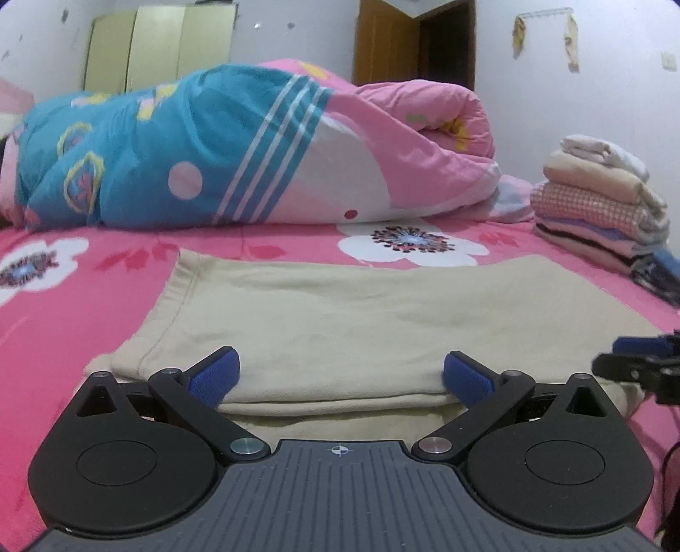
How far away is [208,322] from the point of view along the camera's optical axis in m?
0.197

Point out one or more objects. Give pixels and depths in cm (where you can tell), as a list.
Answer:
- bed (68, 322)
- beige folded garment (361, 314): 23.3 cm
- wardrobe (161, 42): 143.0 cm

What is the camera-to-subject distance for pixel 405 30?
2.188 metres

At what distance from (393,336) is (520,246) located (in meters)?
0.458

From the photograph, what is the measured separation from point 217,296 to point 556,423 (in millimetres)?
227

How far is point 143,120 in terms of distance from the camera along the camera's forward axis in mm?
420

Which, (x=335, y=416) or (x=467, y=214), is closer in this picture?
(x=335, y=416)

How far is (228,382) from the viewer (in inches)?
4.87

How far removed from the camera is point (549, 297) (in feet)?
0.869

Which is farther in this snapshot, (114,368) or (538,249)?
(538,249)

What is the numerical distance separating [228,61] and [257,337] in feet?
7.537

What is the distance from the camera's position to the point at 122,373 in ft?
0.398

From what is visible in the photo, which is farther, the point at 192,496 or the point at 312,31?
the point at 312,31

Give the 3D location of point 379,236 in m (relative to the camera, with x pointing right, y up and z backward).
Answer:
(0.062, 0.066, -0.505)

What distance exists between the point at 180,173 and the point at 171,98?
15.3cm

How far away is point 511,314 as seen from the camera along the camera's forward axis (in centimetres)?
24.1

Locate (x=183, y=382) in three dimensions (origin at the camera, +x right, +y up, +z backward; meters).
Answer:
(-0.052, -0.035, -0.092)

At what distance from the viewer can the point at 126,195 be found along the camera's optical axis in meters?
0.424
